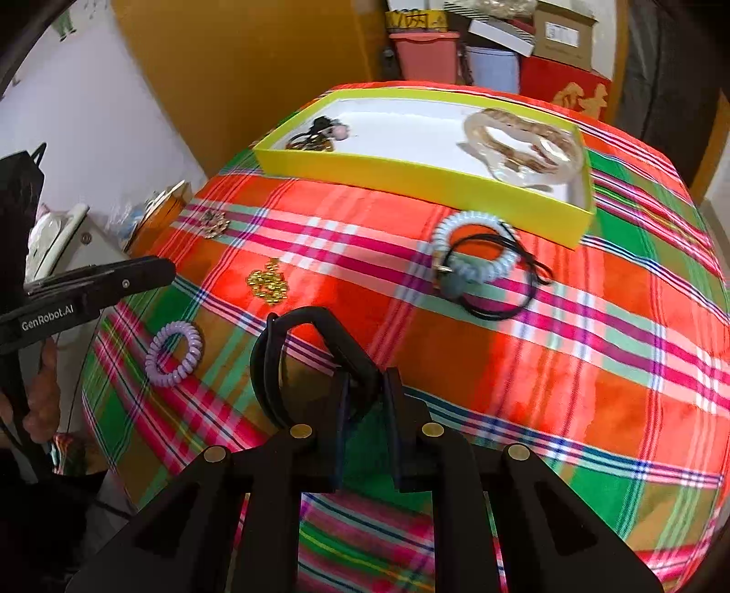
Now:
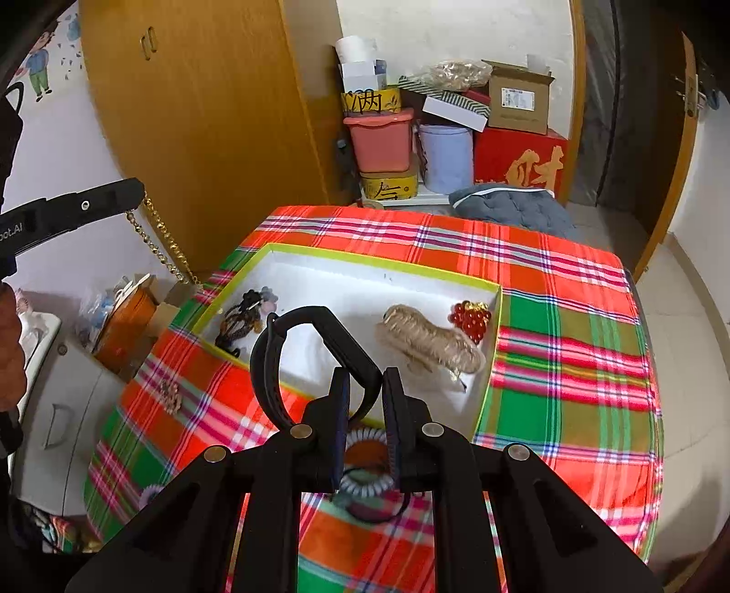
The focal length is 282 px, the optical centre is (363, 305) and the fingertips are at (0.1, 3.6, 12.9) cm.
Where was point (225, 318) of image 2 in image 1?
[289, 143]
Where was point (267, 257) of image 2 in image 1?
[333, 103]
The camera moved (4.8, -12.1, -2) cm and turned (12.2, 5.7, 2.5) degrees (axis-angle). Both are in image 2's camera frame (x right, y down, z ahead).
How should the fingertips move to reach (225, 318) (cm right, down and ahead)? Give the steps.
Match in image 1: (289, 143)
Lens distortion: too large to triangulate
Depth by eye: about 28.8 cm
Right of the camera: about -15.5 cm
Down from the camera: about 1.4 cm
Offset = (right, down, depth) - fingertips = (-15.5, 1.4, 28.8) - (0.1, 3.6, 12.9) = (-15.6, -2.2, 15.9) cm
If I closed now, would that point be between the fingertips? no
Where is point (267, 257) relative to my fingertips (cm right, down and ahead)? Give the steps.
Match in image 1: (333, 103)
Lens distortion: too large to triangulate
Depth by eye: about 34.2 cm
Right of the camera: about -12.3 cm
Down from the camera: about -6.3 cm
Offset = (right, down, depth) - fingertips = (-12.3, -6.3, 34.2) - (0.1, 3.6, 12.9) = (-12.4, -9.9, 21.3) cm
If I closed now, would that point be between the fingertips? no
